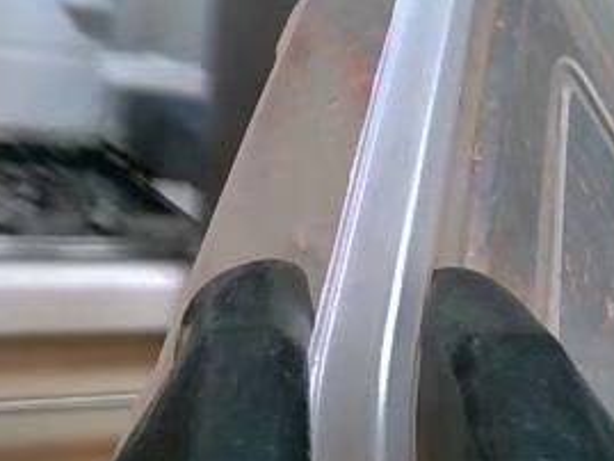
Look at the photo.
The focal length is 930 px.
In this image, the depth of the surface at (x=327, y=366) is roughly 3 inches.
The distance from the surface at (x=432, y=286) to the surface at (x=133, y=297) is 23 inches.
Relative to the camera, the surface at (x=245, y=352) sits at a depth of 3 inches.
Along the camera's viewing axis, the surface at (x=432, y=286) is 3 inches out.
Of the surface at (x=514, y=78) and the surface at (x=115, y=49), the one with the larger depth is the surface at (x=115, y=49).
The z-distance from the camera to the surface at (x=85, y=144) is 37 inches.
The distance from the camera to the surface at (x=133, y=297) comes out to 26 inches.
